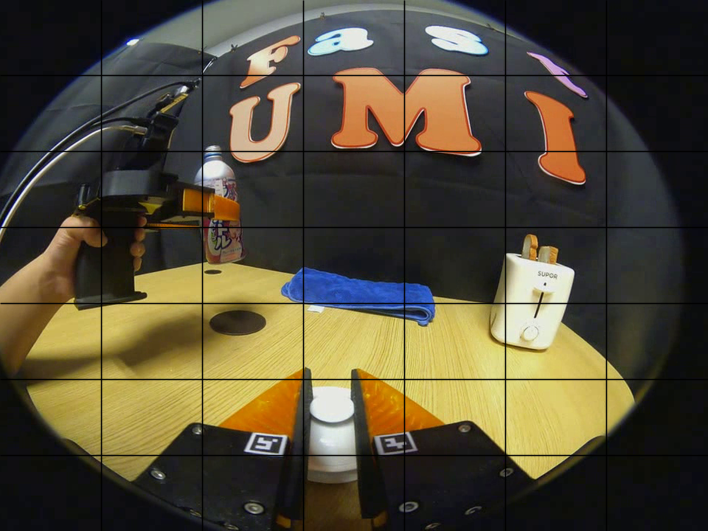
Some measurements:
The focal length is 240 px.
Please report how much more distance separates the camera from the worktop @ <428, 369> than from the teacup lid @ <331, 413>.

roughly 0.177m

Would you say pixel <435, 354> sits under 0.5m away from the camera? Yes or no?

yes

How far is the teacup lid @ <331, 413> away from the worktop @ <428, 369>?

roughly 0.220m

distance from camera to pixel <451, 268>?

roughly 0.550m

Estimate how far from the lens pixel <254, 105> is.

roughly 0.575m

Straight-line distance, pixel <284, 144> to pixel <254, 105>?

roughly 0.254m

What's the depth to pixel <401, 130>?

roughly 0.484m

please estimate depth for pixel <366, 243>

roughly 0.602m

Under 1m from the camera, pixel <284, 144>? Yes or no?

yes

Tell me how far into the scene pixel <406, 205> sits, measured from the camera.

roughly 0.541m

